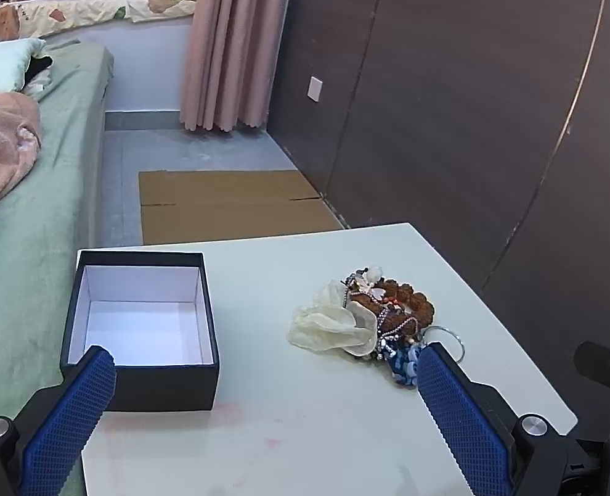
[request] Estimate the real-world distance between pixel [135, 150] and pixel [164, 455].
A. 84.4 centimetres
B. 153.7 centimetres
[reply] B. 153.7 centimetres
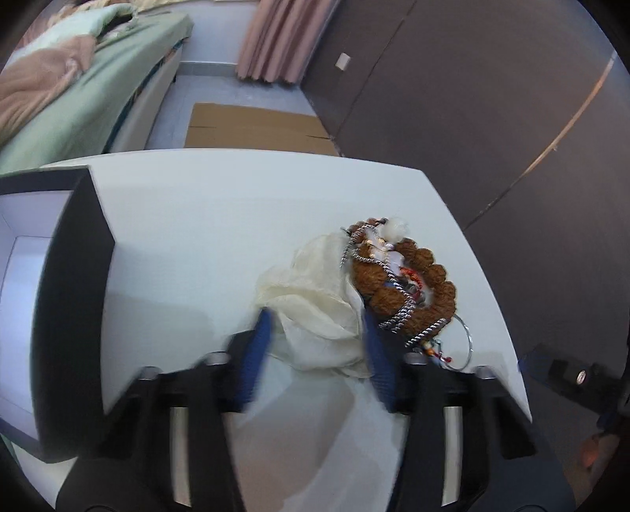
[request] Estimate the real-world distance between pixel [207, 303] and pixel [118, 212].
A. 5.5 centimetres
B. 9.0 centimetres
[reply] B. 9.0 centimetres
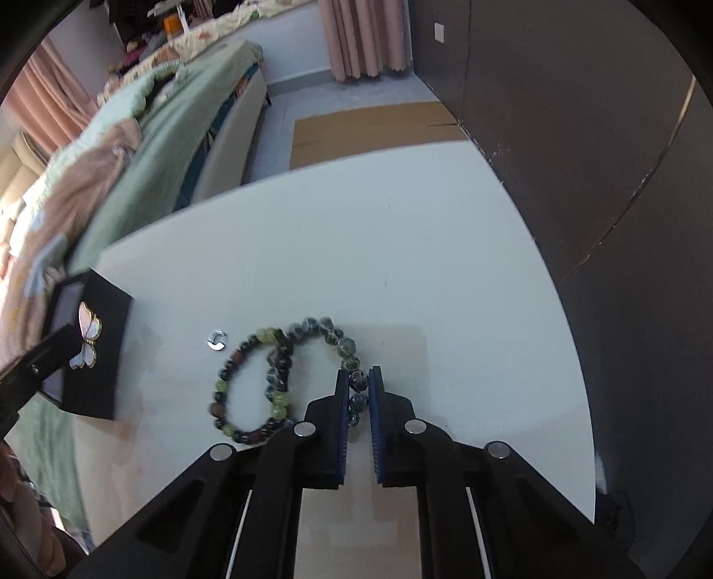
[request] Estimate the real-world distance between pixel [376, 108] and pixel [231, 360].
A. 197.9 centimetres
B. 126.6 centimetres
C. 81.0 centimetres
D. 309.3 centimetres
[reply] B. 126.6 centimetres
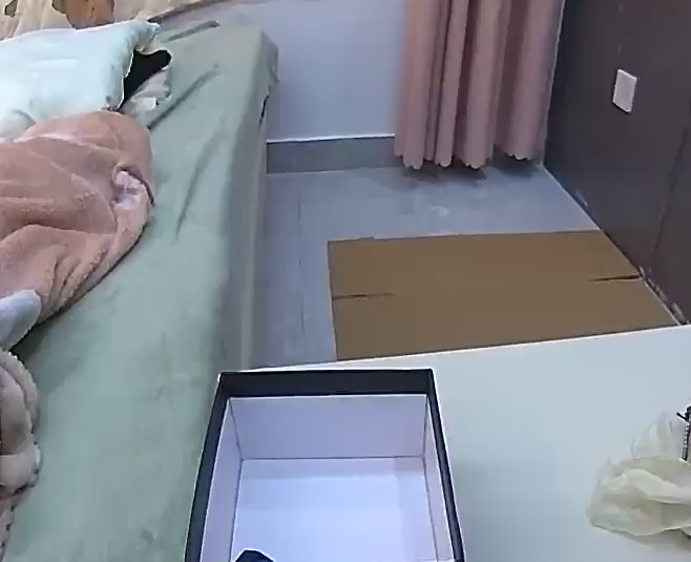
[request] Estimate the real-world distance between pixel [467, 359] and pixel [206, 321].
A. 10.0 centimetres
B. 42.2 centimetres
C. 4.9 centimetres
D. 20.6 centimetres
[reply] D. 20.6 centimetres
